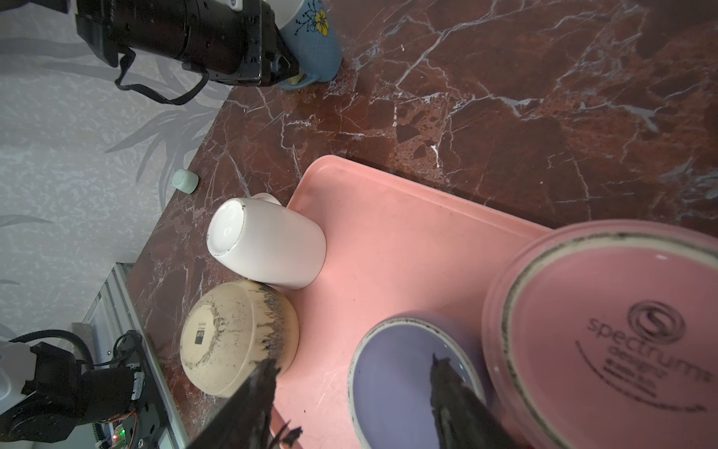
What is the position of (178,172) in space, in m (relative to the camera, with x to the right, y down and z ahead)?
(-0.339, -0.098, 0.496)

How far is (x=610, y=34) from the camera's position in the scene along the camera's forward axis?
21.7 cm

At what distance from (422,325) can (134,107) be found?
0.674 meters

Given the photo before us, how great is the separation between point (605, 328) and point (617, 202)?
0.501 ft

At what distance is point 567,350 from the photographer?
8.7cm

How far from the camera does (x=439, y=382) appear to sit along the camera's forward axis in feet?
0.289

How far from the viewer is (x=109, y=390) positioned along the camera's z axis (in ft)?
1.135

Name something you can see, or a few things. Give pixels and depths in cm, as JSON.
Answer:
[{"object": "pink mug", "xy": [606, 330], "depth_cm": 8.5}, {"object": "blue mug", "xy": [314, 42], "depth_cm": 32.8}]

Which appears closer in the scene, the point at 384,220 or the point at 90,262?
the point at 384,220

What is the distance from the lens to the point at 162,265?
0.478 m

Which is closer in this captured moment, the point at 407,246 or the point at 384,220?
the point at 407,246

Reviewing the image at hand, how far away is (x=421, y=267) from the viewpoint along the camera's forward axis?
0.235 m

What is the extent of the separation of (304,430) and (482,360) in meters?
0.200

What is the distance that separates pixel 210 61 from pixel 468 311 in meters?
0.316

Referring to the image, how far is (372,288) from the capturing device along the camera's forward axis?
25.2 centimetres

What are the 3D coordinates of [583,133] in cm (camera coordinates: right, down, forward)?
(19.0, -7.0, 20.5)

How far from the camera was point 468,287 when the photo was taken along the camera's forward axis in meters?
0.211

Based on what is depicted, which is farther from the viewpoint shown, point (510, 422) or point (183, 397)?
point (183, 397)
